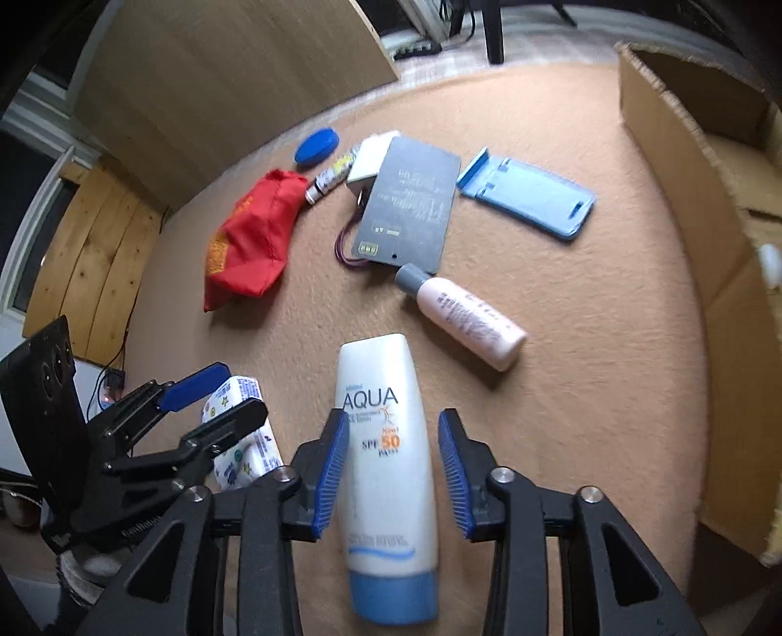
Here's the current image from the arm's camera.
Using column numbers that increase to the right, is the column of the small pink bottle located at (492, 336) the smaller number compared with the blue disc?
Answer:
no
To push the small pink bottle located at (492, 336) closer to the blue disc, which way in the camera image should the gripper shove it, left or right?
Answer:
left
